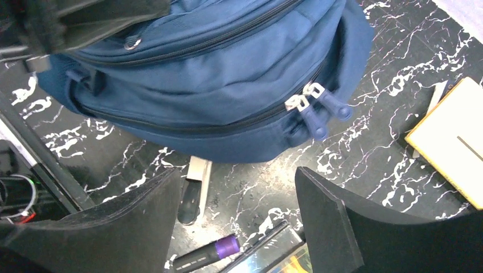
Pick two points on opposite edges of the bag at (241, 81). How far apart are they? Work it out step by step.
Physical size ≈ 28.7 cm
Edge pixels: (39, 81), (358, 81)
Size in pixels = 358 − 39 = 319 px
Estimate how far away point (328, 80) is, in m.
0.202
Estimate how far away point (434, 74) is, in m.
0.446
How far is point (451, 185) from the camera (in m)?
0.416
